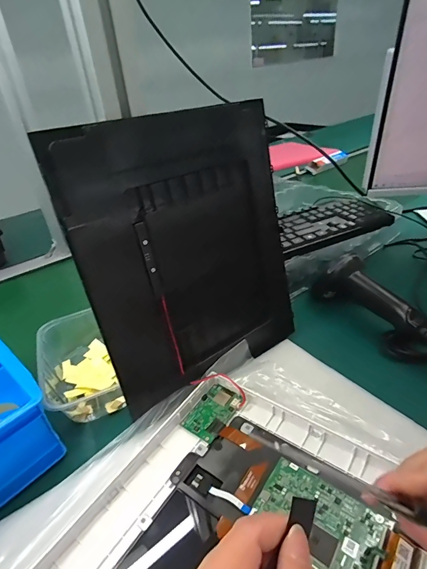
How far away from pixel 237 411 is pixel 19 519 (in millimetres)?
214

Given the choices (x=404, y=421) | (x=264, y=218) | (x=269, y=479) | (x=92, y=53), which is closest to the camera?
(x=92, y=53)

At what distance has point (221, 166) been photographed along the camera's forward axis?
0.362 meters

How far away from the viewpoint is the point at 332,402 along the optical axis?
363mm

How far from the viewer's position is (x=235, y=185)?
14.82 inches

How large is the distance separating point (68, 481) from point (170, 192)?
0.285 metres

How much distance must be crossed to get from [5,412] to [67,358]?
0.358ft

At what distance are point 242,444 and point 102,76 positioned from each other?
34.6cm

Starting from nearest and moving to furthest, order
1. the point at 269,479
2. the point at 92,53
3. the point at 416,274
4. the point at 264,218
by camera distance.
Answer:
the point at 92,53
the point at 269,479
the point at 264,218
the point at 416,274

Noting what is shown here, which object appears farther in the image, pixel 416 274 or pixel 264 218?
pixel 416 274

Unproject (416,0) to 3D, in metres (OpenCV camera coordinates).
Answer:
(0.277, -0.388, 0.475)

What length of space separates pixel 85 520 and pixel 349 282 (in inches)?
16.24

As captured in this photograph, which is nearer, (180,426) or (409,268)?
(180,426)

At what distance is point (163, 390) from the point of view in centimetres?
36.9

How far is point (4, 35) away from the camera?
56.0 centimetres

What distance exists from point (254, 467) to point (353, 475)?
0.278ft

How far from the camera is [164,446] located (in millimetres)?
343

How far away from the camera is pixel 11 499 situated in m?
0.320

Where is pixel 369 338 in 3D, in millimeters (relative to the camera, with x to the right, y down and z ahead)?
(203, 70, 454)

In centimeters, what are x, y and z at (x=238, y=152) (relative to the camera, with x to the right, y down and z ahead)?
(2.7, -14.3, 37.7)

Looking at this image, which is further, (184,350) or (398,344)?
(398,344)

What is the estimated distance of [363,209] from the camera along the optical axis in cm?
61.6

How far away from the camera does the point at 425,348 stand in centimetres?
42.7
